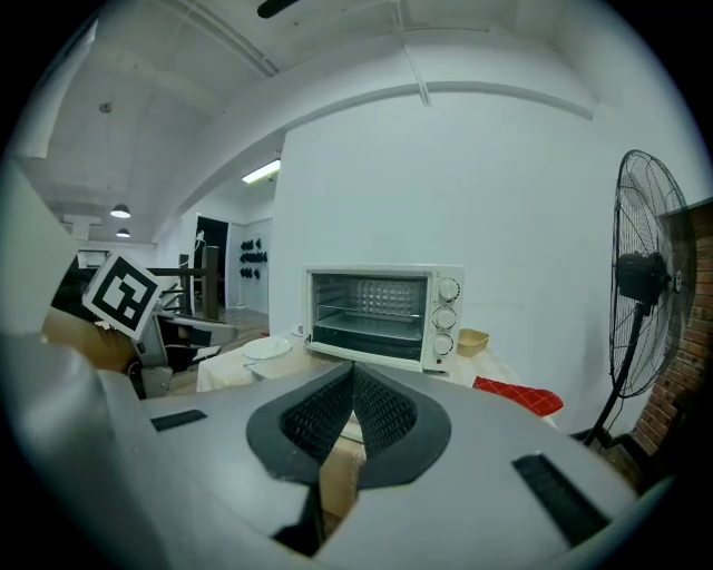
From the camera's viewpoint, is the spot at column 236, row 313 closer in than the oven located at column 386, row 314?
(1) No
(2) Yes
(1) No
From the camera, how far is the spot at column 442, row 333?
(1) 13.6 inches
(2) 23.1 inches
(1) 13.6 inches
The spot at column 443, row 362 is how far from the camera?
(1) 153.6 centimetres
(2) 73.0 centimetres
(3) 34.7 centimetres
(3) 34.7 centimetres
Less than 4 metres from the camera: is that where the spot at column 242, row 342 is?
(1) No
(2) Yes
(2) Yes
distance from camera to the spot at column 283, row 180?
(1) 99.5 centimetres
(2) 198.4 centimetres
(1) 99.5 centimetres
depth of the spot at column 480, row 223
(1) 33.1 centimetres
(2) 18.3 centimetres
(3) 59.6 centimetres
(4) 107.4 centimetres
(3) 59.6 centimetres
